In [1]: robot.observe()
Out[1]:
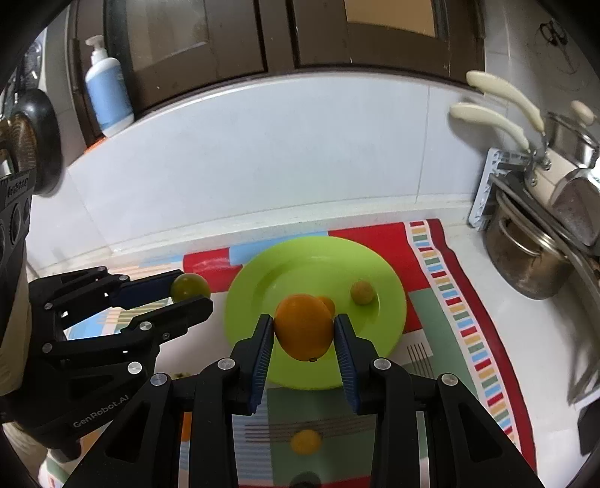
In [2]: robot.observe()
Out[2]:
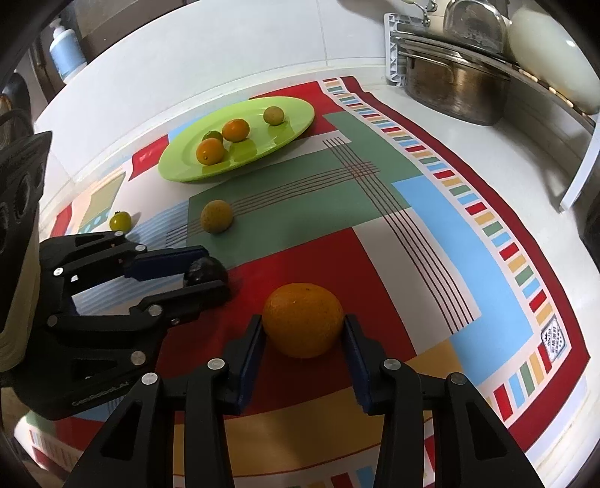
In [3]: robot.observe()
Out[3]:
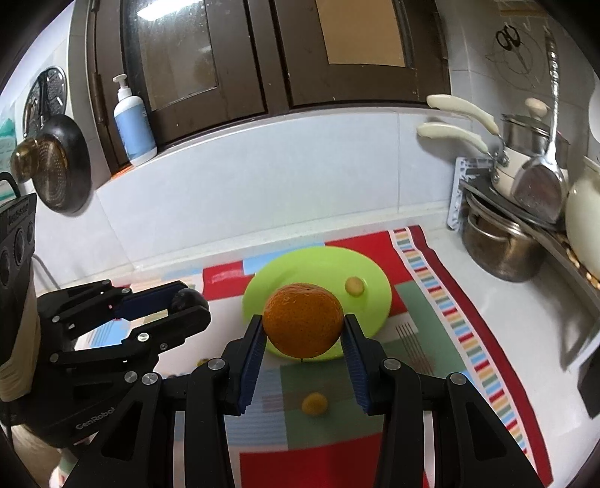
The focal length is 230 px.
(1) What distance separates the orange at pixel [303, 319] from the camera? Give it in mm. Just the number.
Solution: 97
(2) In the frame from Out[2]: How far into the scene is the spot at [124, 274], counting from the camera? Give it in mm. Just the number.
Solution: 111
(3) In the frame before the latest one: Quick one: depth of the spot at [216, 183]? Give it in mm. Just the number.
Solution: 226
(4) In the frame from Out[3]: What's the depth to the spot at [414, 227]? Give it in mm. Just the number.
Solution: 418
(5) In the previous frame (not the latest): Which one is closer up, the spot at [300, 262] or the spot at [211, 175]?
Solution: spot at [300, 262]
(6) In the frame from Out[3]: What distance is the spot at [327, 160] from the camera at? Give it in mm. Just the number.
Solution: 356
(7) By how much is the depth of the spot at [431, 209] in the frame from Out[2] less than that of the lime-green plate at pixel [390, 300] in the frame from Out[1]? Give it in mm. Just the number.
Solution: 94
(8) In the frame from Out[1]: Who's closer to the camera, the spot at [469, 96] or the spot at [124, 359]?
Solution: spot at [124, 359]
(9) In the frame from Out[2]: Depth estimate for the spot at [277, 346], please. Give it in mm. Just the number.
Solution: 106
